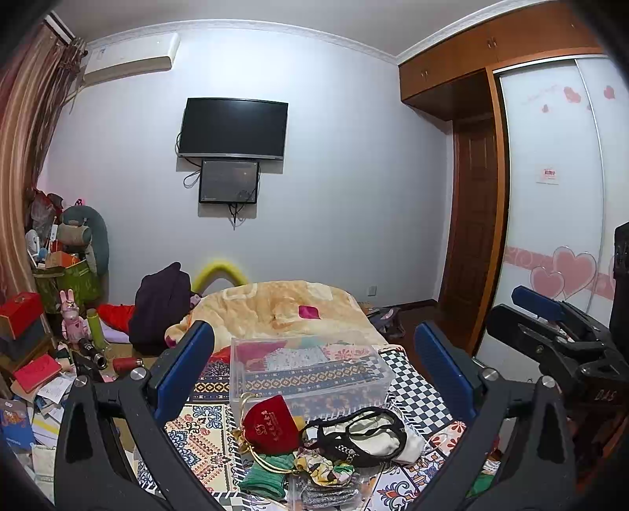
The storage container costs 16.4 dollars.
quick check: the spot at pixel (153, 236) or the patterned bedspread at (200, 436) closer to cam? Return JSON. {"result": "patterned bedspread at (200, 436)"}
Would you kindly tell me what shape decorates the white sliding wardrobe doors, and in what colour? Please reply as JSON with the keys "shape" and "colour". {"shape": "heart", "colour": "pink"}
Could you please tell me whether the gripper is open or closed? The gripper is open, with its jaws spread wide apart.
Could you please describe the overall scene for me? This is a bedroom with pale walls, a wall-mounted screen and an air conditioner high up near the curtains. A bed in front holds a clear plastic container, a blanket and various small items, while more belongings are piled up on the left. Two dark gripper jaws with blue pads reach in from the sides.
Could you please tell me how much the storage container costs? 16.4 dollars
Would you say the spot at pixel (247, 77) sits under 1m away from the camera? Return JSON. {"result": false}
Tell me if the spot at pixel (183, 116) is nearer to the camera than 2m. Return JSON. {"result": true}
